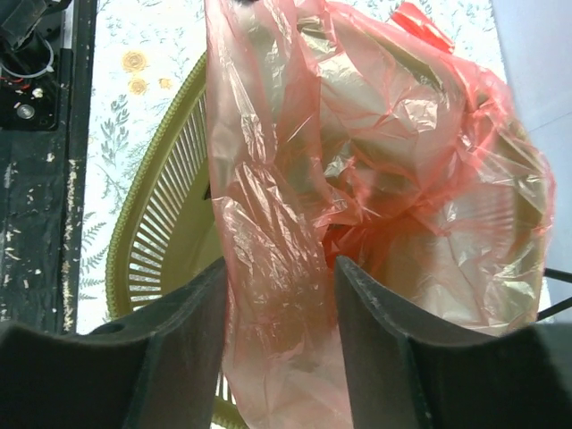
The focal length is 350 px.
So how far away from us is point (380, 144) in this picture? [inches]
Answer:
roughly 9.1 inches
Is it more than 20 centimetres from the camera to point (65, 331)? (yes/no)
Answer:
yes
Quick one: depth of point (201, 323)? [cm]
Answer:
roughly 9.3 centimetres
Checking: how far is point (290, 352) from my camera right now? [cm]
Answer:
roughly 13.9 centimetres
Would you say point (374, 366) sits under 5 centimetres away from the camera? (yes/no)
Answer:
no
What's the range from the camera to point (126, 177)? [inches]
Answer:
roughly 18.7 inches
